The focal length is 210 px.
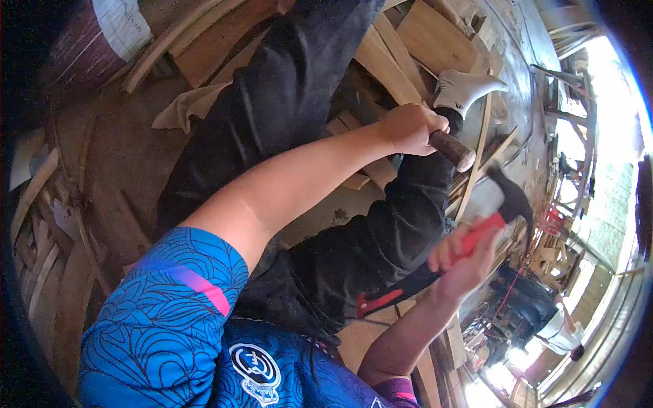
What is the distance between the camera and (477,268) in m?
0.20

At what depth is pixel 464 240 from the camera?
9.03 inches

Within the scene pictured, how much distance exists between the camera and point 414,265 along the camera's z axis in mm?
381

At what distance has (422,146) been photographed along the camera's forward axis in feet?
0.96

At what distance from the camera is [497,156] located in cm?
80.0

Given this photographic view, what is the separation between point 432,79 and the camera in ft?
1.61

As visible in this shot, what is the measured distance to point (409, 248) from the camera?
0.39 meters

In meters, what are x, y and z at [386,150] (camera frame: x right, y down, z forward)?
(0.081, -0.086, 0.302)

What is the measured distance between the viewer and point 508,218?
18.8 centimetres

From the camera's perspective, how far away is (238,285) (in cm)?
16.1
